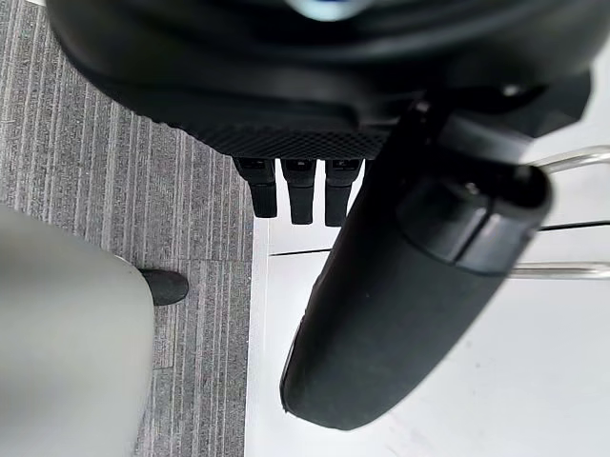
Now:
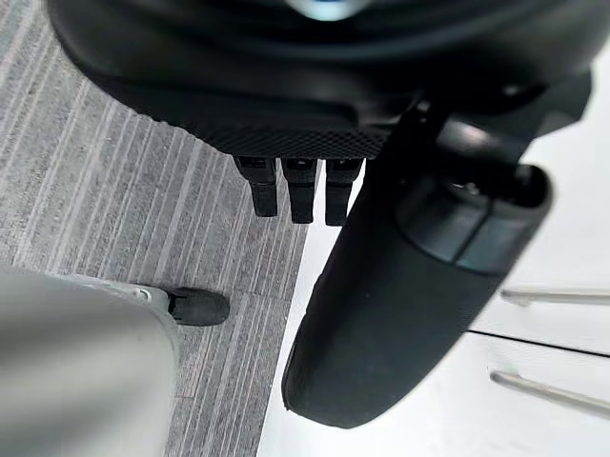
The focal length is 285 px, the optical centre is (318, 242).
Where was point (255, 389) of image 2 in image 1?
[233, 347]
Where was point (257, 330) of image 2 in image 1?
[223, 294]
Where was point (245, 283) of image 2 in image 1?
[200, 251]
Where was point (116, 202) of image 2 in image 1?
[38, 189]
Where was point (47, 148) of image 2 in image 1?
out of view
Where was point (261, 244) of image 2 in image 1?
[208, 209]
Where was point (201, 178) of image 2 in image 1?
[126, 149]
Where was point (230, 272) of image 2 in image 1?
[181, 243]
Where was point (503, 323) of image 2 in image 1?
hidden
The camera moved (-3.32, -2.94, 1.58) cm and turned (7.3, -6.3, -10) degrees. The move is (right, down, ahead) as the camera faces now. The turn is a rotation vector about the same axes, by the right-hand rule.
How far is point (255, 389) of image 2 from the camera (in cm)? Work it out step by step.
Same point in image 1: (233, 347)
Lens distortion: small
Without the rotation = (233, 347) rotated by (-7.3, 6.3, 10) degrees = (242, 372)
Disparity in y = 372 - 389 = -17 px
Pixels from centre = 372 - 242 = 130 px
Depth = (focal length * move down - pixels from centre * move ahead) / disparity = (285 * (-2.94) - 130 * 1.58) / (-17) = (-837.9 - 205.4) / (-17) = -1043.3 / (-17) = 61.4 cm
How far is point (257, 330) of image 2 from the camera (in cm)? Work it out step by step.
Same point in image 1: (223, 294)
Lens distortion: small
Without the rotation = (223, 294) rotated by (-7.3, 6.3, 10) degrees = (244, 315)
Disparity in y = 315 - 330 = -15 px
Pixels from centre = 315 - 242 = 73 px
Depth = (focal length * move down - pixels from centre * move ahead) / disparity = (285 * (-2.94) - 73 * 1.58) / (-15) = (-837.9 - 115.34) / (-15) = -953.24 / (-15) = 63.5 cm
